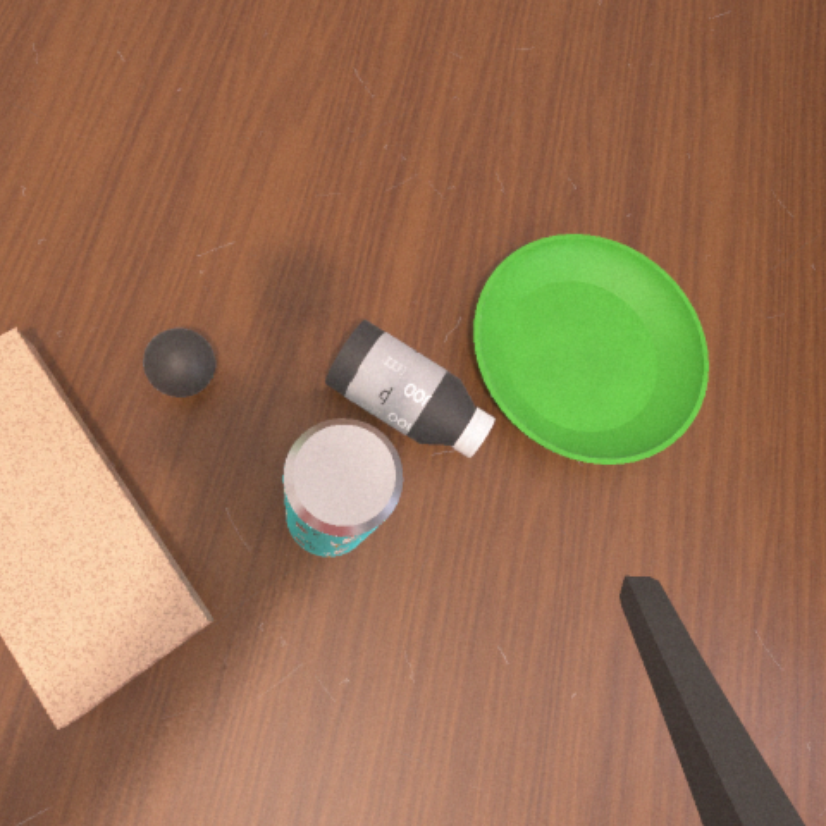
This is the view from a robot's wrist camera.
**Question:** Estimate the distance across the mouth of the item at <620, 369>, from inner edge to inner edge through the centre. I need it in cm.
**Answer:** 16.3 centimetres

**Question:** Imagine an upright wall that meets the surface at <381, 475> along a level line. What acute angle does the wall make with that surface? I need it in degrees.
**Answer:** 90°

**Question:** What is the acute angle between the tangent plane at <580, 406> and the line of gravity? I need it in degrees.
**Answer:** 90°

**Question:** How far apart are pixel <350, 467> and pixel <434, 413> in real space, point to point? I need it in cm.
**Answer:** 11.7 centimetres

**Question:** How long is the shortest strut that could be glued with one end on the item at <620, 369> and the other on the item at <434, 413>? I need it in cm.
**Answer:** 1.0 centimetres

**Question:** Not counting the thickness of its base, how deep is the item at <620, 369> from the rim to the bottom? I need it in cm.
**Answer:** 2.0 centimetres

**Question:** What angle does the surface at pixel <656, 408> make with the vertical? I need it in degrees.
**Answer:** 61°

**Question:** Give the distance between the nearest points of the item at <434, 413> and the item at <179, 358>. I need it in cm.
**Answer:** 6.9 centimetres

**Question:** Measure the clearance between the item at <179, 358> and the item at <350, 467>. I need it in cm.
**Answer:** 8.2 centimetres

